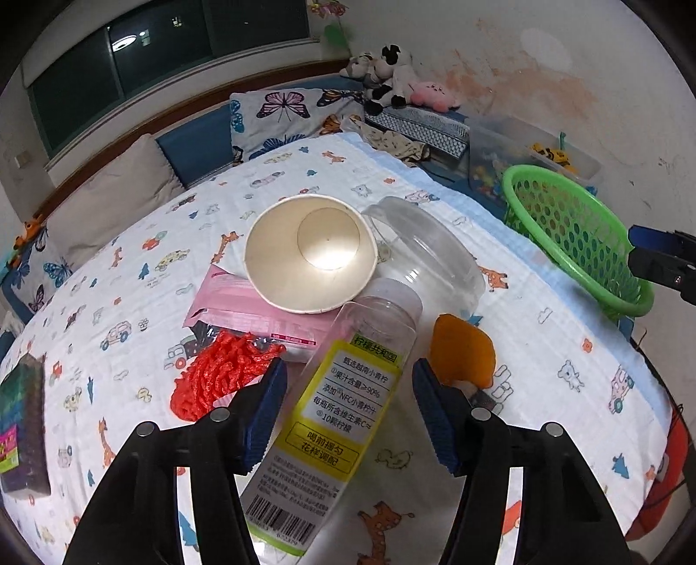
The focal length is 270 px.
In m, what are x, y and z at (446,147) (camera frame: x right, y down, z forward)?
(0.364, -0.540, 0.824)

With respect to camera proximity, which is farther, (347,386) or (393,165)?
(393,165)

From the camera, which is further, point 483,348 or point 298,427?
point 483,348

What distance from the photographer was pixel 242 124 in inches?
32.47

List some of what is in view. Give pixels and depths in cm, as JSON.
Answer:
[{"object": "juice bottle", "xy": [344, 404], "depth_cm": 10.5}]

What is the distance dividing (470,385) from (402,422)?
4.6 centimetres

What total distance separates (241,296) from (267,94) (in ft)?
3.48

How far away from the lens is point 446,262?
0.406 feet

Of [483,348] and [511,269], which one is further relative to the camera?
[511,269]

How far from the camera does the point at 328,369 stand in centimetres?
11.3

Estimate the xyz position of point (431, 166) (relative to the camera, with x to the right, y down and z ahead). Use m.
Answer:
(0.330, -0.503, 0.922)

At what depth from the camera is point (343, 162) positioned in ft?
1.16

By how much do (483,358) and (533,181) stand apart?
0.34m

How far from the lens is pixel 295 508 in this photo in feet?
0.26

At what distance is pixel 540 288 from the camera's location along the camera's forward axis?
190 mm

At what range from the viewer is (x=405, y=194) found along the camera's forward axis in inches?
11.30

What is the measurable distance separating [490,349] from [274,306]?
0.14 meters

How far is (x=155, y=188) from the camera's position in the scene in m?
0.74
